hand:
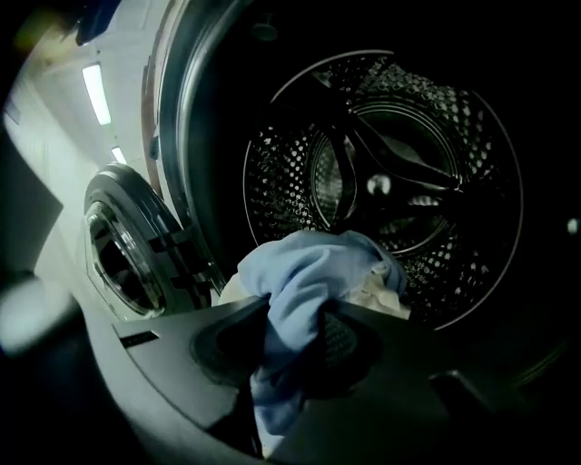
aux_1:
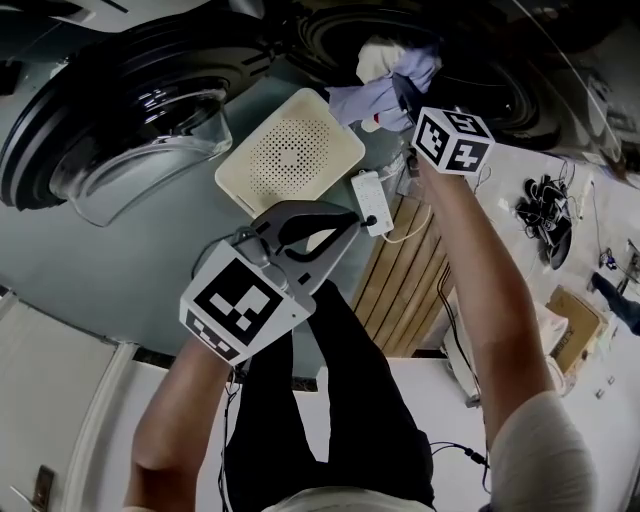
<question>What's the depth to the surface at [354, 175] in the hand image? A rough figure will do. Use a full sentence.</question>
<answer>The camera sees the surface at [354, 175] in the hand image at a depth of 16 in.</answer>
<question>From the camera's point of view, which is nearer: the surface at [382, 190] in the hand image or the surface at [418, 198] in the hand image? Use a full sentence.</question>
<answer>Of the surface at [382, 190] in the hand image and the surface at [418, 198] in the hand image, the shallower in depth is the surface at [418, 198] in the hand image.</answer>
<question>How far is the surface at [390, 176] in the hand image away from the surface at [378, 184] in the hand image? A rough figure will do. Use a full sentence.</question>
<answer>The 3D distance between the surface at [390, 176] in the hand image and the surface at [378, 184] in the hand image comes to 2 in.</answer>
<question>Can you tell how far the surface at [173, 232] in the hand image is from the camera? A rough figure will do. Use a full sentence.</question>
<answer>The estimated depth of the surface at [173, 232] in the hand image from the camera is 7 in.</answer>
